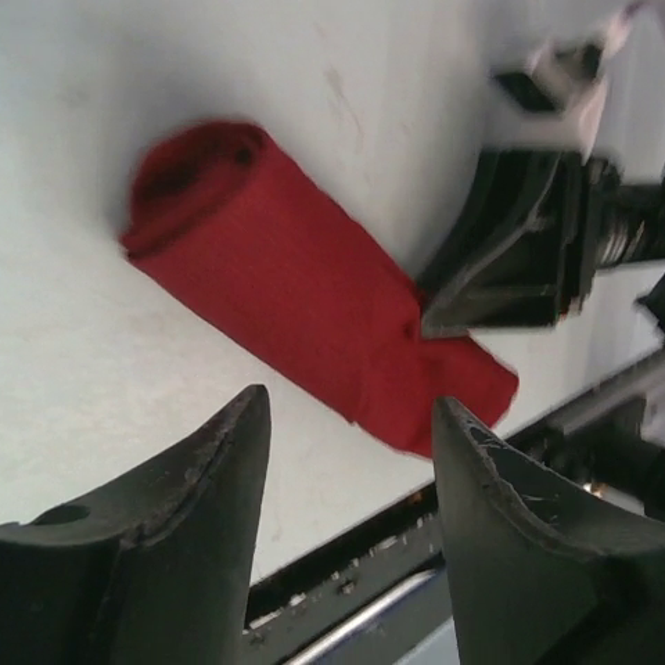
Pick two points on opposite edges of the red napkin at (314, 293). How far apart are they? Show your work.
Physical span ≈ 8.2 cm
Opposite edges: (255, 355), (370, 237)
Apparent span = √((370 - 255)² + (355 - 237)²) = 165 px
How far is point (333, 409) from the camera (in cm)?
32.9
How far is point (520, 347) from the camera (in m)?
0.475
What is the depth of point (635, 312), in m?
0.614
